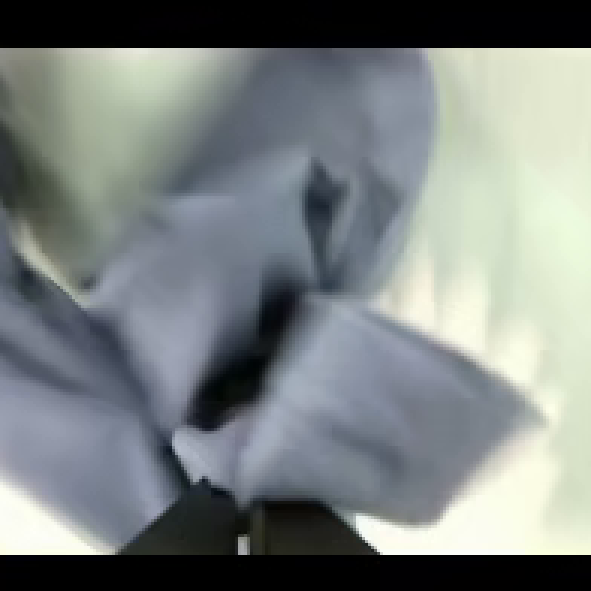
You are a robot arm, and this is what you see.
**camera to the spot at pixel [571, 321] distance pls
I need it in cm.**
approx. 23.4 cm

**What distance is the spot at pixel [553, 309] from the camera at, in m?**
approx. 0.236 m

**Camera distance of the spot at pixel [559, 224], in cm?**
approx. 22.7 cm

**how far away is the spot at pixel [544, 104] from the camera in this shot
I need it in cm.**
approx. 22.0 cm

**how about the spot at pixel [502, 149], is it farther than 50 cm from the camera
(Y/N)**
N

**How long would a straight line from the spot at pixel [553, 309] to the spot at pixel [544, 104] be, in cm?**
approx. 6.5 cm

